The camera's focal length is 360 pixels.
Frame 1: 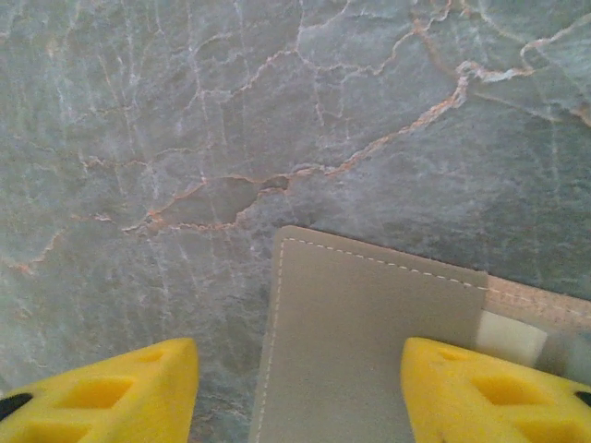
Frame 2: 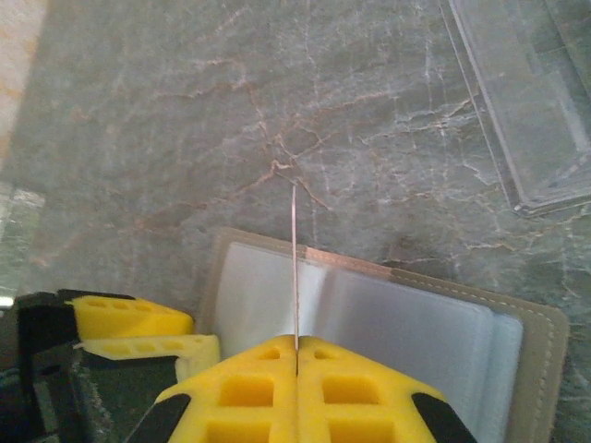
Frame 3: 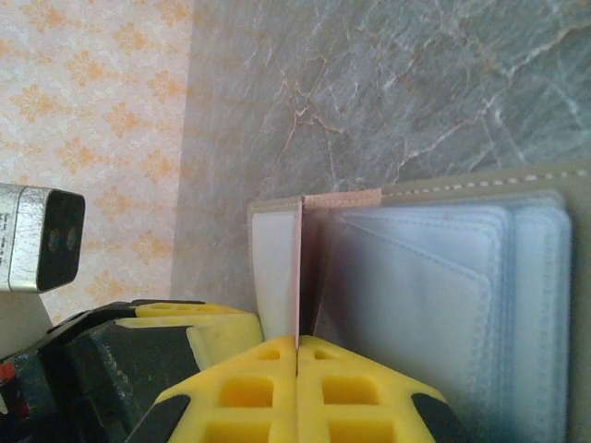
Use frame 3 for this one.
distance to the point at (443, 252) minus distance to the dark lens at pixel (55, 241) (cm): -7
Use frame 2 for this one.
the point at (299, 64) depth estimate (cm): 20
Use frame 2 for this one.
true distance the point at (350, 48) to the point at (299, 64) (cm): 3
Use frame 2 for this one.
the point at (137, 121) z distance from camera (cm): 29
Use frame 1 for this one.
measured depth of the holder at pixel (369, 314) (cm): 10
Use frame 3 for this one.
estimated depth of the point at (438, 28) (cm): 9
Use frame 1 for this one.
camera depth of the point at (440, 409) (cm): 7
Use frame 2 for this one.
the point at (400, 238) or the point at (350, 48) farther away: point at (350, 48)
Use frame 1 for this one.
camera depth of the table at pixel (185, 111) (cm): 13
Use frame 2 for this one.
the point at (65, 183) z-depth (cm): 34
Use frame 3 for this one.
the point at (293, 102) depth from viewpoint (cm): 17
